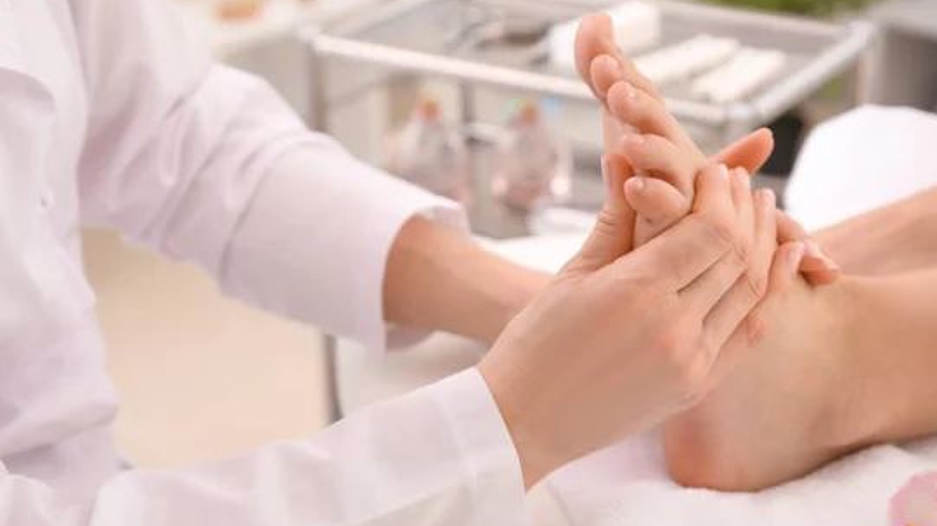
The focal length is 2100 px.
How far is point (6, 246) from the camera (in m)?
1.07
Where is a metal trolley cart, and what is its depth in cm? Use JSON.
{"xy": [511, 66], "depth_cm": 173.8}
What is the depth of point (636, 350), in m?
0.99
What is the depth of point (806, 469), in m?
1.12
